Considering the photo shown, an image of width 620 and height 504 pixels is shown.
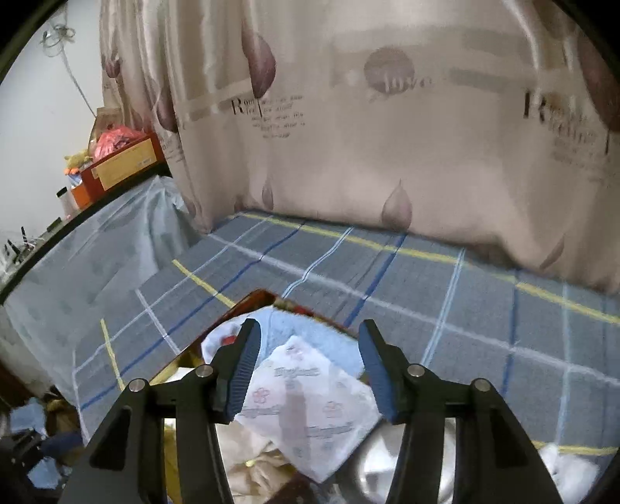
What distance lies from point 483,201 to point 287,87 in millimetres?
352

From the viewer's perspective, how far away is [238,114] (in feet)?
1.46

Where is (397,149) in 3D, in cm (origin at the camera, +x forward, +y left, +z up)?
(30.5, -13.1, 16.8)

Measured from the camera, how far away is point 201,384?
68 millimetres

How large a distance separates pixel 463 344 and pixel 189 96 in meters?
0.67

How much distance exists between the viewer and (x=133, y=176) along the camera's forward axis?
65.4cm

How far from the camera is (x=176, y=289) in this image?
397 millimetres

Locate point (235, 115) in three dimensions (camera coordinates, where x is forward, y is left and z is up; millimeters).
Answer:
(453, 168, 338)

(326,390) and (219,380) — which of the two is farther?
(326,390)

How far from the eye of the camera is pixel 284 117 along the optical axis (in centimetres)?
35.9

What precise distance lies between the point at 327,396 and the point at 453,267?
26.4cm

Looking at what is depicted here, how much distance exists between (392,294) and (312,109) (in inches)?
12.26

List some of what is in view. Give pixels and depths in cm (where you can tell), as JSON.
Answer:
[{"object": "small white plush toy", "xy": [570, 465]}, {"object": "upturned metal bowl", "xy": [388, 458], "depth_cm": 12.3}, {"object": "pack", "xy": [310, 403], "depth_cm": 14.8}]

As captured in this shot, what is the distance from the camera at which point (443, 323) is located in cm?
24.8

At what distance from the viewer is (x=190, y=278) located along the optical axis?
415 mm

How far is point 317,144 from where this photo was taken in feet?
1.22

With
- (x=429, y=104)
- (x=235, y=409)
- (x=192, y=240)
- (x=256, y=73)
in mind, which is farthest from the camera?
(x=192, y=240)

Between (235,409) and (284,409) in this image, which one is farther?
(284,409)
